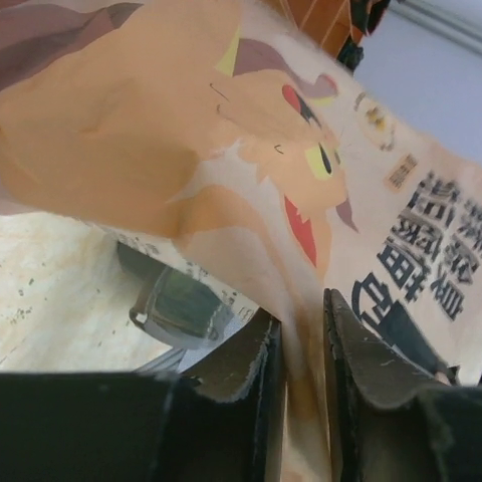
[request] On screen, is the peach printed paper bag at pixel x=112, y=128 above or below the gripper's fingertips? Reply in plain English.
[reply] The peach printed paper bag at pixel x=112, y=128 appears above the gripper's fingertips in the photo.
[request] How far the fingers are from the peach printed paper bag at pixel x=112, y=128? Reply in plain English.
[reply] It's 3.4in.
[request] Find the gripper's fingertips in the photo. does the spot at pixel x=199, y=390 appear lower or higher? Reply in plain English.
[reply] In the photo, the spot at pixel x=199, y=390 appears lower than the gripper's fingertips.
